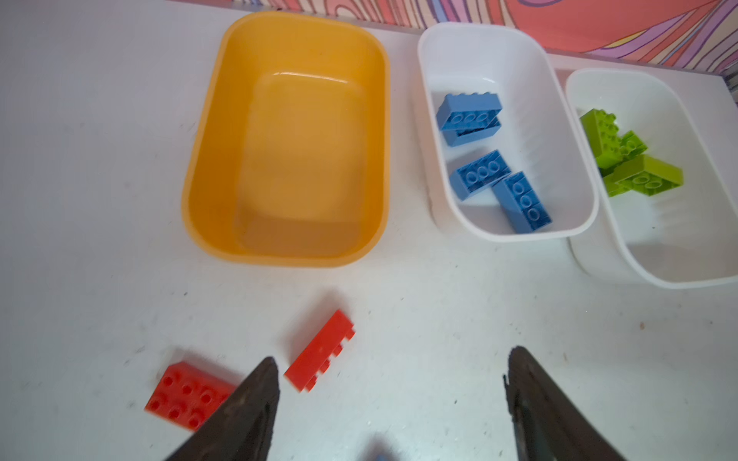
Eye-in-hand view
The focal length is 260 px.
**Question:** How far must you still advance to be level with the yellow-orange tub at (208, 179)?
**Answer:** Approximately 15.9 cm.

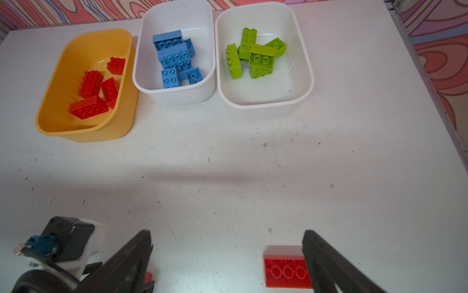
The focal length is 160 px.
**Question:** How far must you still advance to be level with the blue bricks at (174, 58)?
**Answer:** Approximately 32.6 cm.

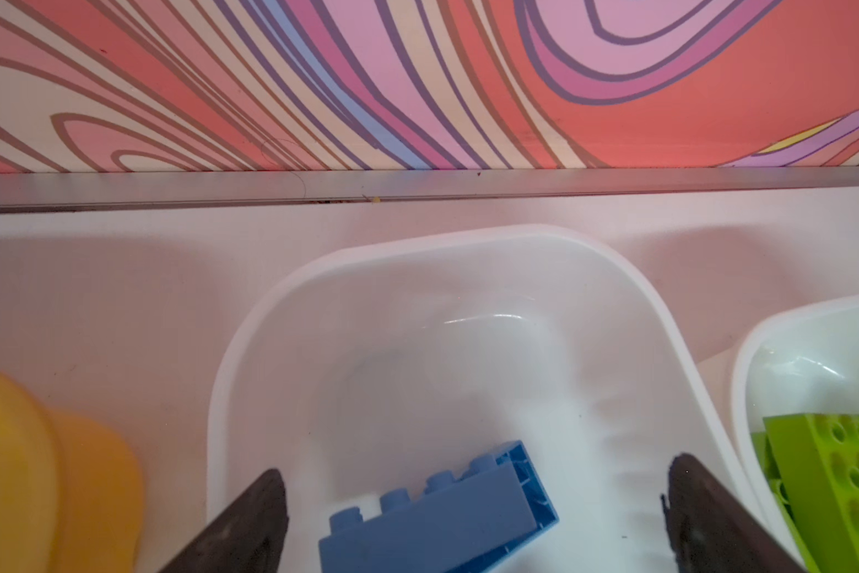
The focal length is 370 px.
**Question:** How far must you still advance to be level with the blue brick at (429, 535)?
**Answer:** Approximately 1.0 cm.

